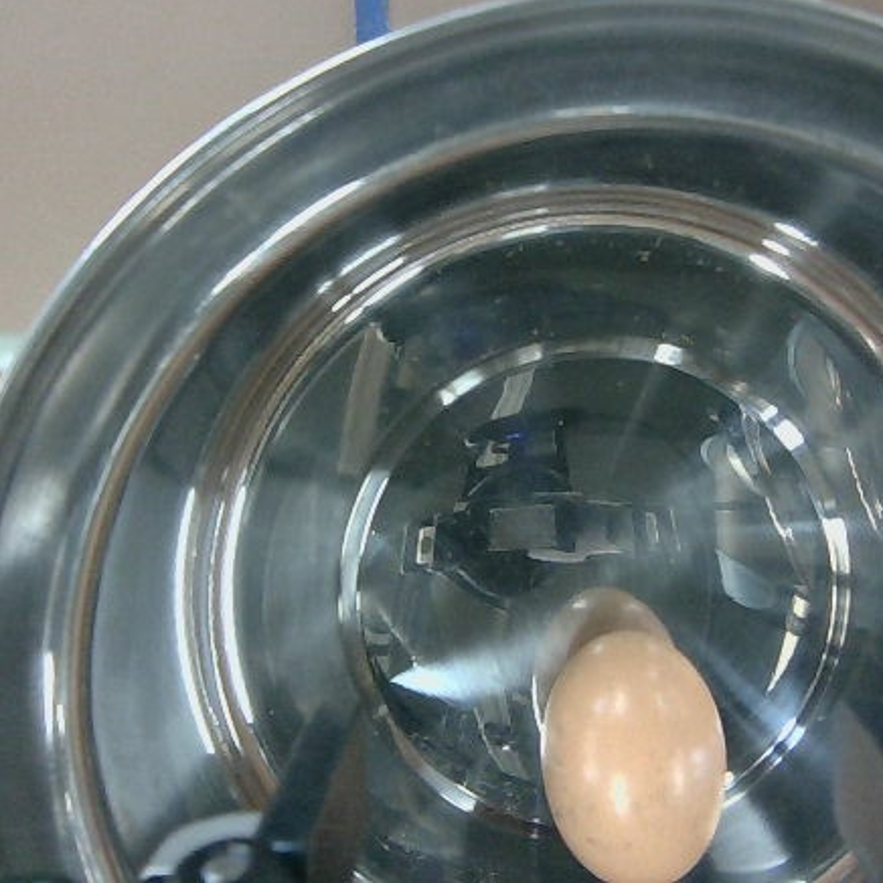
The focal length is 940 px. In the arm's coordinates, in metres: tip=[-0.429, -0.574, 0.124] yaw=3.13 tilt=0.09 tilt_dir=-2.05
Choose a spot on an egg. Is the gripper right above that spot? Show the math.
Egg: pixel (632, 742)
Going straight down, the gripper lands at: (555, 603)
Gap right in the image ≈ 0.013 m
Gap up in the image ≈ -0.021 m
Image right, in the arm's axes = (cos(yaw), sin(yaw)) = (cos(3.13), sin(3.13)) = (-1.000, 0.012)
Image up, in the arm's axes = (-sin(yaw), cos(yaw)) = (-0.012, -1.000)
Move = gap right × image right + gap up × image up = 0.013 × (-1.000, 0.012) + (-0.021) × (-0.012, -1.000) = (-0.013, 0.021) m
Goal = tip + move = (-0.429, -0.574) + (-0.013, 0.021) = (-0.442, -0.553) m
Distance to move = √((-0.013)² + 0.021²) = 0.025 m
Lined up (within 0.02 m)? 0.025 ≥ 0.02, so no
